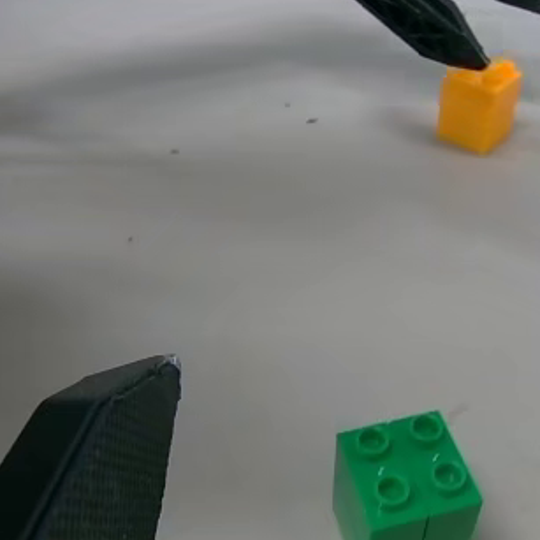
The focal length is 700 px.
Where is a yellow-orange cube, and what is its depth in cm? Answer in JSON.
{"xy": [477, 99], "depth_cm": 34.5}
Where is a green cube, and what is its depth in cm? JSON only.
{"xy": [407, 495], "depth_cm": 17.2}
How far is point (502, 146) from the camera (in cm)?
36.3
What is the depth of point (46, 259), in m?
0.277
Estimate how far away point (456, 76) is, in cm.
34.5
